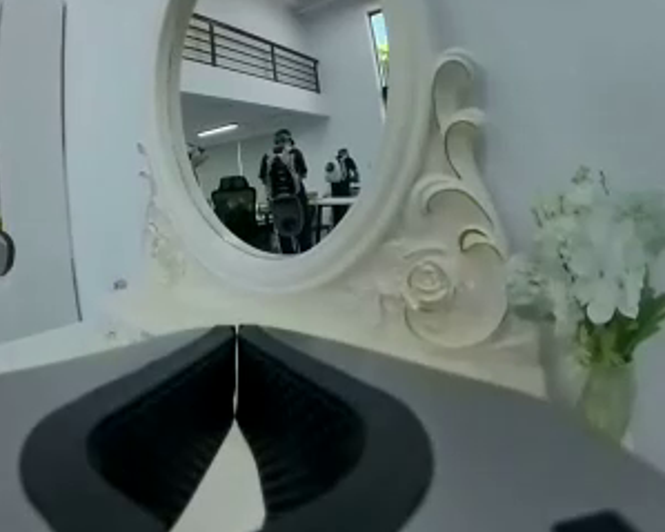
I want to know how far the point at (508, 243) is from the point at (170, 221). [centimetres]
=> 54.2 centimetres.
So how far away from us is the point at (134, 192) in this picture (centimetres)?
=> 69.3 centimetres.
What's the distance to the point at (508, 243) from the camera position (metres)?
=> 0.353 metres.
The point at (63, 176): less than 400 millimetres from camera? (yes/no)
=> No.
